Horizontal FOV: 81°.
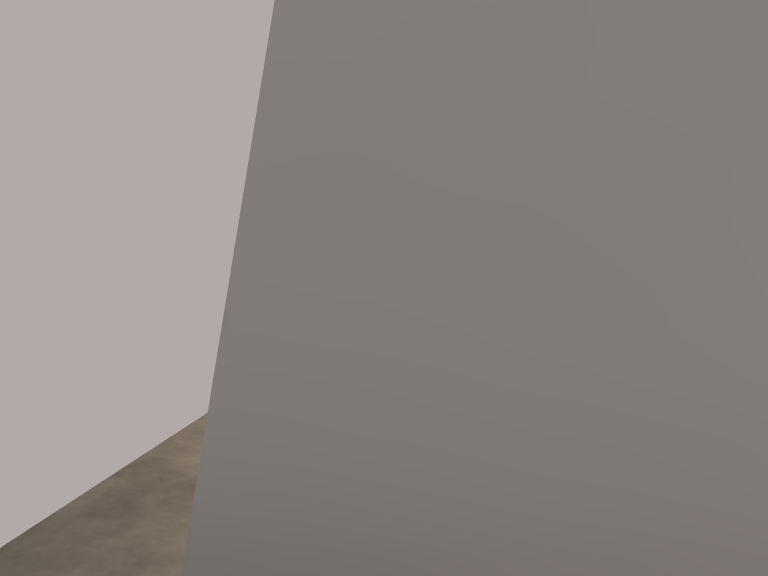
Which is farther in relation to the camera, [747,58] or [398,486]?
[747,58]

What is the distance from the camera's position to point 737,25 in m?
1.417

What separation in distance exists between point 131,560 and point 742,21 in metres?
2.712

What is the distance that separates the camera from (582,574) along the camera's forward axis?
133.0 centimetres

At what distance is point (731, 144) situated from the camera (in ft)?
4.592

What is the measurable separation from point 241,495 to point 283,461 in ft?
0.504

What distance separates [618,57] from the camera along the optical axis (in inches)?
55.12

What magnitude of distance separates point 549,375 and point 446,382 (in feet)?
1.020

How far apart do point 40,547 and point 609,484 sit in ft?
6.334

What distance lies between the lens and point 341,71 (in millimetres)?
1371

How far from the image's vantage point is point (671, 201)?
1.386 meters

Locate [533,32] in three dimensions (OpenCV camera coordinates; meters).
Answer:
(0.462, -0.790, 1.395)

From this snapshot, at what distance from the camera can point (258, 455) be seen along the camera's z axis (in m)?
1.315

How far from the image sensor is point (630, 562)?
133.6cm

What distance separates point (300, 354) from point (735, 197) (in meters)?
1.415

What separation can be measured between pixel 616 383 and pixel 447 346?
522mm

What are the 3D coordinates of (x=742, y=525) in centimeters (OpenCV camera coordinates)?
(107.3, 71.1, 135.1)

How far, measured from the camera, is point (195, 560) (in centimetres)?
129.7

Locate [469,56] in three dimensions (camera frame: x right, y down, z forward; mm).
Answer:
(262, -711, 1385)
